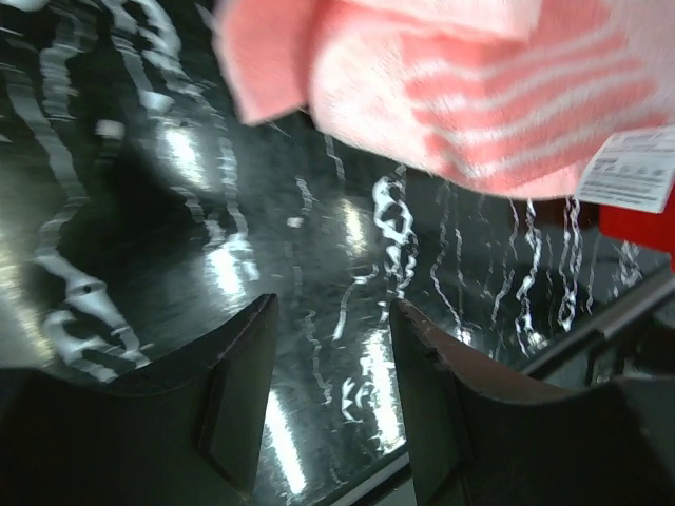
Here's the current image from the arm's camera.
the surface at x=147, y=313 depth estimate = 18 cm
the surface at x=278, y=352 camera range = 23 cm
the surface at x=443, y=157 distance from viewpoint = 23 cm
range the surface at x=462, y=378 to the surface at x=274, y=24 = 16 cm
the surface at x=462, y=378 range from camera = 8 cm
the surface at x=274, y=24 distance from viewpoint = 17 cm
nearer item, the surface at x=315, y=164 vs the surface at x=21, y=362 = the surface at x=21, y=362
